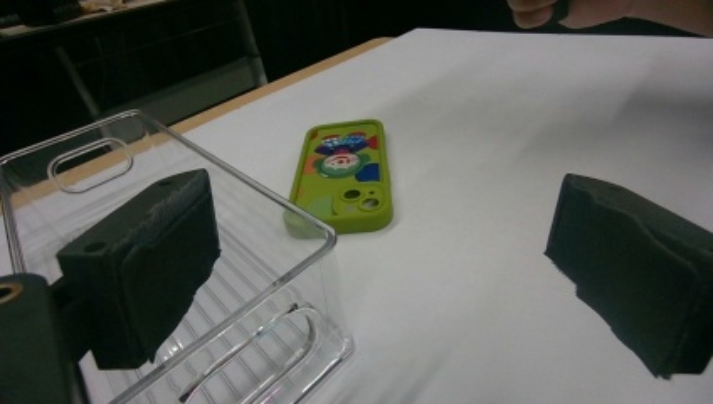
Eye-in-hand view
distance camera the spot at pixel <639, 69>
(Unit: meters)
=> About 0.398m.
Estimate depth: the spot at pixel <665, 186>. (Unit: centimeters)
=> About 24.9cm.
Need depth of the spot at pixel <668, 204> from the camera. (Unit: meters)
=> About 0.235m.
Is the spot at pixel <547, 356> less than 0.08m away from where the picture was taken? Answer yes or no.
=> No.
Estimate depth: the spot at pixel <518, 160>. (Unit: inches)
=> About 11.6in.
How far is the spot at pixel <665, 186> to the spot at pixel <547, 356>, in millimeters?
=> About 170mm.
